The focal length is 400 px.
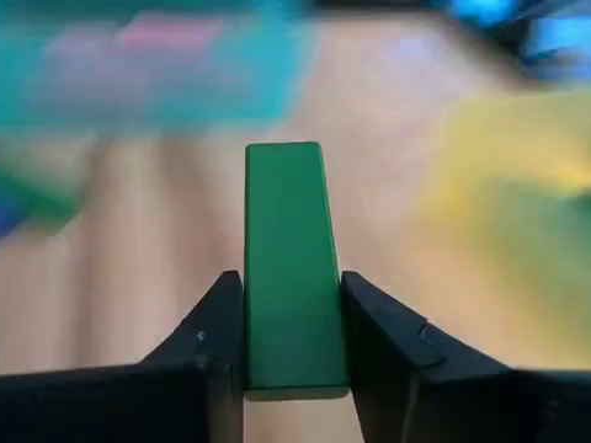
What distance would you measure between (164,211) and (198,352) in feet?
0.575

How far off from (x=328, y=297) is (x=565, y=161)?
0.286m

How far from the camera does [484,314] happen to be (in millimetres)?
210

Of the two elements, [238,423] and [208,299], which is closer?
[238,423]

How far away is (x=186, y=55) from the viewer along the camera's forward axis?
25.3 cm

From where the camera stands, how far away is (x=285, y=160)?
0.117m

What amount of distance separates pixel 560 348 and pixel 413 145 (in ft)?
0.541

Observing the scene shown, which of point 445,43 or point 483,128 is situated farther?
point 445,43

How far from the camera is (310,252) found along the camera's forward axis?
10.1 cm

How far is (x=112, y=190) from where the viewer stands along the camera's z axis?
0.757ft

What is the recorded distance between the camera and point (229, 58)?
0.261 metres

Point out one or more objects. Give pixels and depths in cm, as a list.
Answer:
- green block (292, 266): 9.8 cm

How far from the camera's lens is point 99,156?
0.248m

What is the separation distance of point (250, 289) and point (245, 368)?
0.029m

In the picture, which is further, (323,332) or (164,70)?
(164,70)

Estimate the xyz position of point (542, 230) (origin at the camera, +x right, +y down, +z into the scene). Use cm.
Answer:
(12.0, 0.5, 20.2)

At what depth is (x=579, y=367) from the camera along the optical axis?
19.0cm

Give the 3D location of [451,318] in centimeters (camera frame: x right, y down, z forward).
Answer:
(7.8, 4.9, 20.6)
